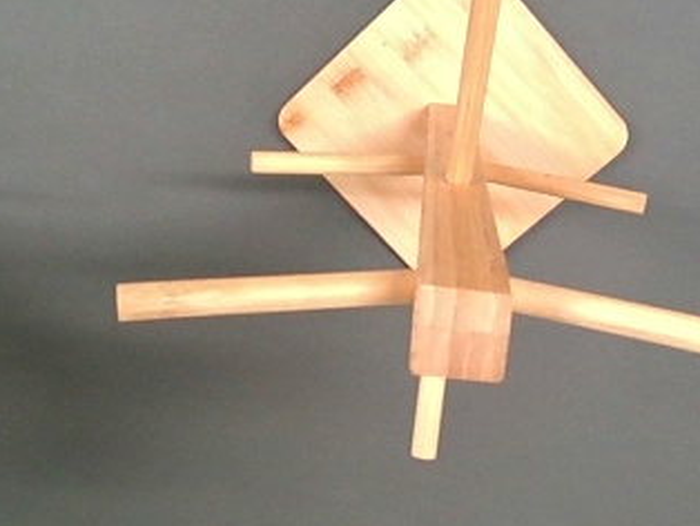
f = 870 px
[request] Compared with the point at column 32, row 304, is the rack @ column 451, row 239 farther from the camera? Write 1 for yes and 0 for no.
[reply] 0
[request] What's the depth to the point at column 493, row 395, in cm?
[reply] 59.0 centimetres.
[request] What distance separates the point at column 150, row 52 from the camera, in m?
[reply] 0.548 metres.
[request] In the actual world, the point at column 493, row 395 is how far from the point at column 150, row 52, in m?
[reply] 0.319 metres.
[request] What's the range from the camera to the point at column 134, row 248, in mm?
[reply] 586 millimetres.
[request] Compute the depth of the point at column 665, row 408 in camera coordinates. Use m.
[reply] 0.581 metres.
